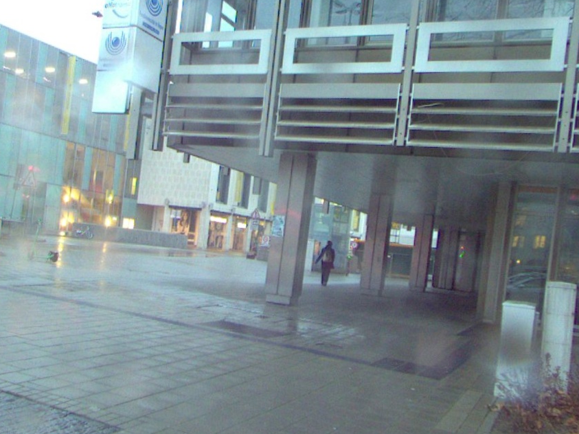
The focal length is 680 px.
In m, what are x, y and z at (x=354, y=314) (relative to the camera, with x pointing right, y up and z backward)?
(1.30, -1.94, -14.24)

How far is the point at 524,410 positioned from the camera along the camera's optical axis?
21.0 ft

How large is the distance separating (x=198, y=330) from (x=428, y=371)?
315 cm

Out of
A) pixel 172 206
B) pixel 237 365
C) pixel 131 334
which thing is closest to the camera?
pixel 237 365

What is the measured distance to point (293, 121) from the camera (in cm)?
1291

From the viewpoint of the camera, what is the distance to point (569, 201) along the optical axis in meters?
15.1

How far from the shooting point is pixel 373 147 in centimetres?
1332

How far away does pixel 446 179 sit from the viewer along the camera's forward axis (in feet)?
53.4

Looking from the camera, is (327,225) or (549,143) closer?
(549,143)

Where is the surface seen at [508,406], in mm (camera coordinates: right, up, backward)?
(2226, -1884, -7249)

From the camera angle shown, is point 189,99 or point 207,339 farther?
point 189,99

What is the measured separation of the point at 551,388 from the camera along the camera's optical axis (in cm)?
665

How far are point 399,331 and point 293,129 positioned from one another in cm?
439

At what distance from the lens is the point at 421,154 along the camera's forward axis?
42.7ft

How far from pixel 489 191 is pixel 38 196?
15.8 metres

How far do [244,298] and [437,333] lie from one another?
425 cm

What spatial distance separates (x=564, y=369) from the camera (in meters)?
7.60

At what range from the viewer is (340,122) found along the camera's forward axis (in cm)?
1272

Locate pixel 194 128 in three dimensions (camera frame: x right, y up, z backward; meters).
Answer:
(-2.11, 1.86, -14.82)

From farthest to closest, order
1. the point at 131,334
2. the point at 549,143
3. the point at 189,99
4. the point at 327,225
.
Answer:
1. the point at 327,225
2. the point at 189,99
3. the point at 549,143
4. the point at 131,334

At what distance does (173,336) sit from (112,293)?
423cm

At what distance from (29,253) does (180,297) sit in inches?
324
